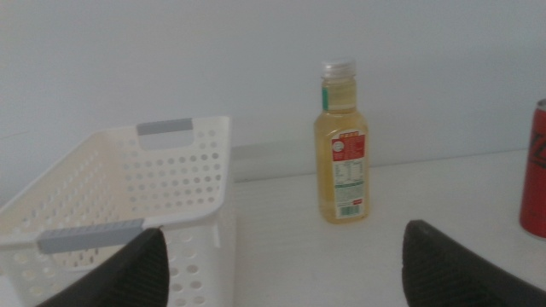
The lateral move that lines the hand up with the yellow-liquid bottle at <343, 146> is 7.8cm right.
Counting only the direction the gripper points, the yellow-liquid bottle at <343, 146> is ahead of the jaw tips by 31.6cm.
